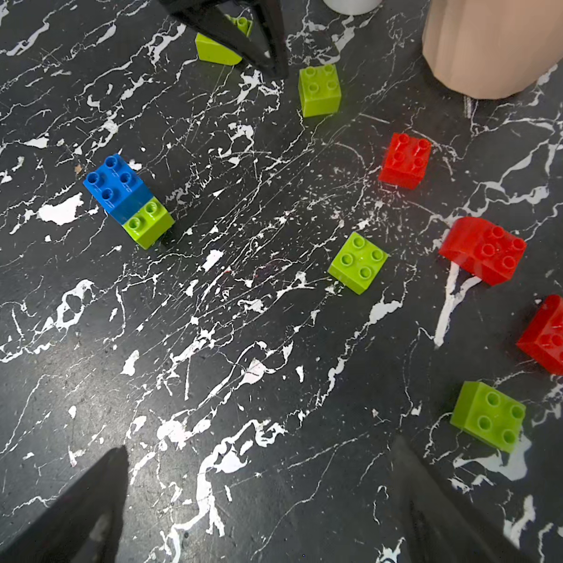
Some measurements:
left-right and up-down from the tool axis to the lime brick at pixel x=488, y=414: 15 centimeters to the right and 8 centimeters down
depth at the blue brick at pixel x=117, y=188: 22 centimeters
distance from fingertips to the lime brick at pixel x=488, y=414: 19 centimeters
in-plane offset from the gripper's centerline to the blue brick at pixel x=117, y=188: 10 centimeters to the left and 5 centimeters up
